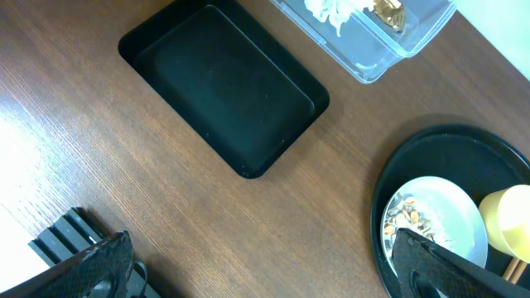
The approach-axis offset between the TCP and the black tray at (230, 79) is 35.5 centimetres.
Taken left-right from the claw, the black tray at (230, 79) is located 5.5 centimetres to the left.
